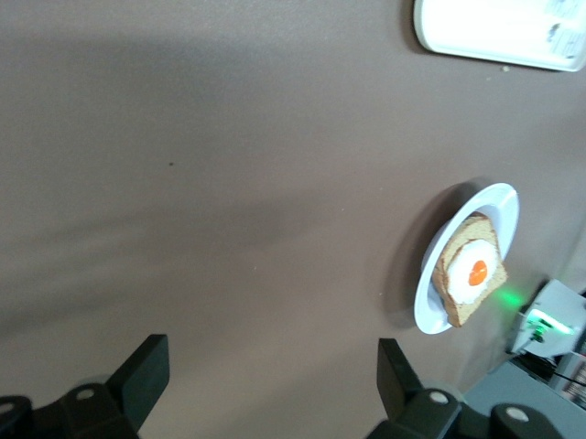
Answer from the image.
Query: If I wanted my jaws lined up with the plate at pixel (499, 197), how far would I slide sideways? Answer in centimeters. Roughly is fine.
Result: right by 26 centimeters
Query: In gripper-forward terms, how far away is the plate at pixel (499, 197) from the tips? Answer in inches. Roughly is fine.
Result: 11 inches
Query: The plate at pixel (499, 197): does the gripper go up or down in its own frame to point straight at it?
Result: up
